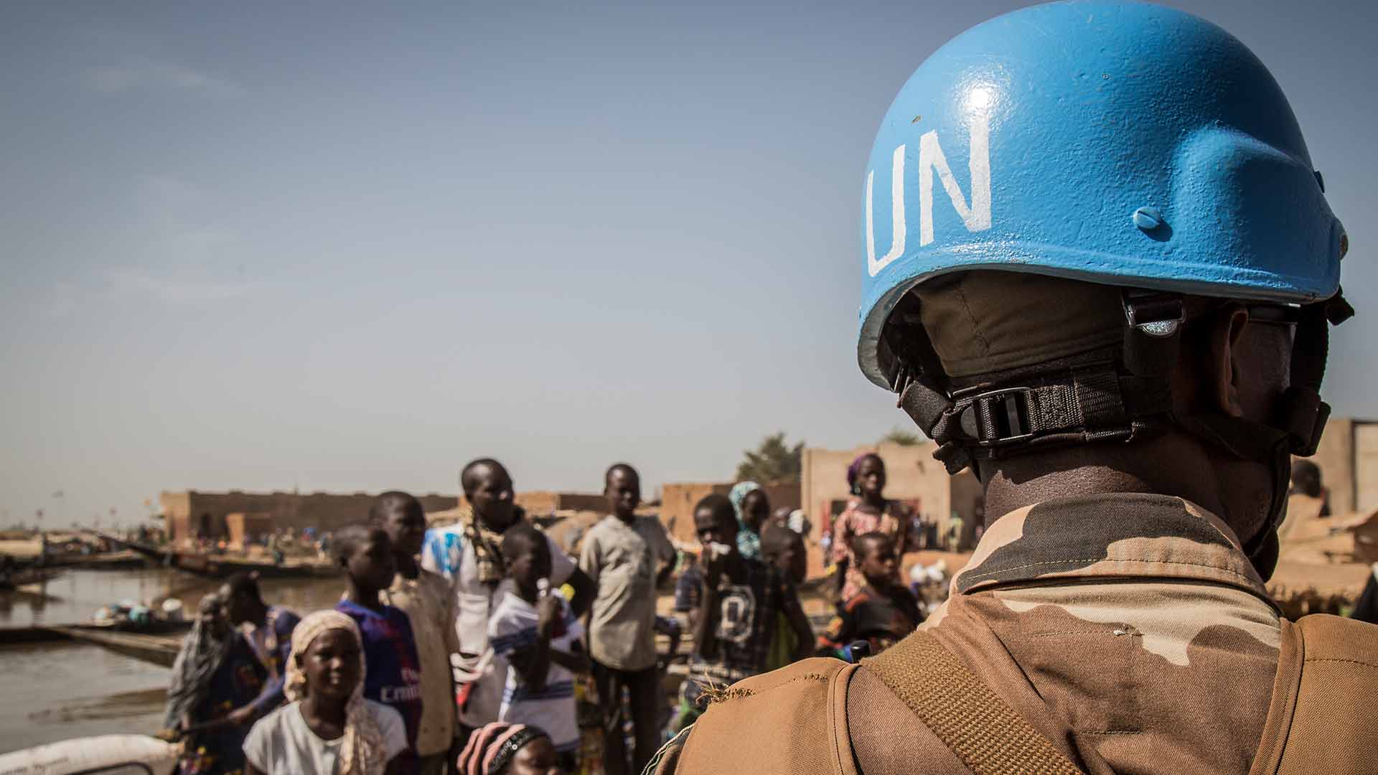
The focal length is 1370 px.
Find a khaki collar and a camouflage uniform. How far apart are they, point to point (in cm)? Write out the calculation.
Khaki collar: pixel (1108, 545), depth ≈ 78.6 cm
Camouflage uniform: pixel (1089, 643), depth ≈ 76.2 cm
Difference in the image plane ≈ 5.5 cm
Depth difference = 78.6 − 76.2 = 2.4 cm
Total distance = √(difference in the image plane² + depth difference²) = √(5.5² + 2.4²) = 6.0 cm
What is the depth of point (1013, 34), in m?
0.850
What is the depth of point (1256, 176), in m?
0.825
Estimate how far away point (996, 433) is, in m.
0.828
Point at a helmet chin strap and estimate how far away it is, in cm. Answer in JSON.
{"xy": [1122, 402], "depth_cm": 80.4}
